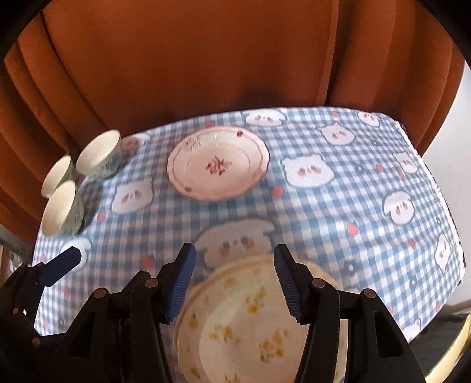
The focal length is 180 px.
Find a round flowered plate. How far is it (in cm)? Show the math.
Position in the image: (218, 162)
Edge pixels: (168, 175), (268, 152)
Size in the image = sqrt((268 - 168)**2 + (175 - 152)**2) = 103 px
Real size ~ 17.2 cm
Depth = focal length * real size / size in the image = 180 * 17.2 / 103 = 30.1 cm
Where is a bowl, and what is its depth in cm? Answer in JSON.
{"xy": [97, 158], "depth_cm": 33.3}
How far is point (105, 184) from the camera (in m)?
0.333
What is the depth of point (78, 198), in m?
0.244
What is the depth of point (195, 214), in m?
0.280
